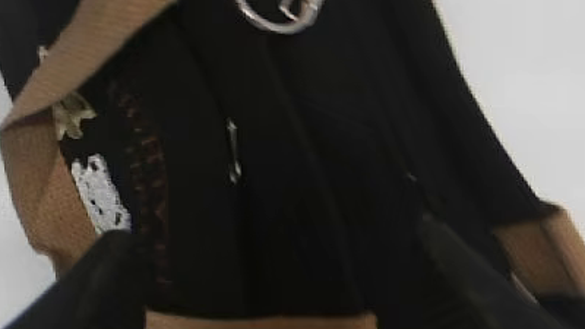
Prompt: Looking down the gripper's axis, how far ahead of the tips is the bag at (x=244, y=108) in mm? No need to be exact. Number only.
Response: 93

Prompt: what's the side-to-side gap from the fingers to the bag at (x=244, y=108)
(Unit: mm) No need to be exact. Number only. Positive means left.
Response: +8

